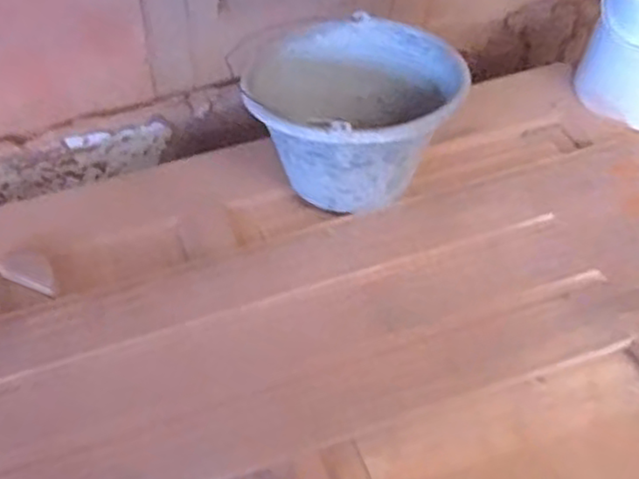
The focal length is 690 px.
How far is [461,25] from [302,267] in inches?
25.34

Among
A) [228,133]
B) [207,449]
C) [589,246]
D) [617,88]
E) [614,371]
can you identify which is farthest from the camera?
[228,133]

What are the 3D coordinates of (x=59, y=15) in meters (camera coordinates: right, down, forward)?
(-0.387, -0.332, 0.982)

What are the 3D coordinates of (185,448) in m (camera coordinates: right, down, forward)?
(-0.141, 0.218, 0.698)

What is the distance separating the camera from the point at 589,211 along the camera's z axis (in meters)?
0.914

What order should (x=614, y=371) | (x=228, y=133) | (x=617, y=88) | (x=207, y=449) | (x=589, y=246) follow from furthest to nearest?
(x=228, y=133) > (x=617, y=88) > (x=589, y=246) > (x=614, y=371) > (x=207, y=449)

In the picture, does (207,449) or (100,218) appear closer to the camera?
(207,449)

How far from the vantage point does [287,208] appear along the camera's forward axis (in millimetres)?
901

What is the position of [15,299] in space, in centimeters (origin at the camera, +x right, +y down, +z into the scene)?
(-37.2, 7.3, 79.6)

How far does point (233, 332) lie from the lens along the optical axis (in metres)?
0.783

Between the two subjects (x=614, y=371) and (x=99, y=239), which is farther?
(x=99, y=239)

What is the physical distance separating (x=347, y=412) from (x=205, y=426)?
15.1cm

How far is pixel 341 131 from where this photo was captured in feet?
2.485

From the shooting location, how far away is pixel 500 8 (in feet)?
4.165

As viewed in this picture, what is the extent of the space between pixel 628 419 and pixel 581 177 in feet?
1.104

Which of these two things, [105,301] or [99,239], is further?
[99,239]

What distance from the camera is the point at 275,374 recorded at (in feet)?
2.481

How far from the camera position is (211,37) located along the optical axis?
3.443 ft

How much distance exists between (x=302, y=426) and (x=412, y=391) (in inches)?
4.89

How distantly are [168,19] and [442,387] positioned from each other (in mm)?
651

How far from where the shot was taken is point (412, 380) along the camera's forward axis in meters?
0.759

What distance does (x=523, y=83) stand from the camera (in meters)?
1.093

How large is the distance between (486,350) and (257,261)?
11.19 inches
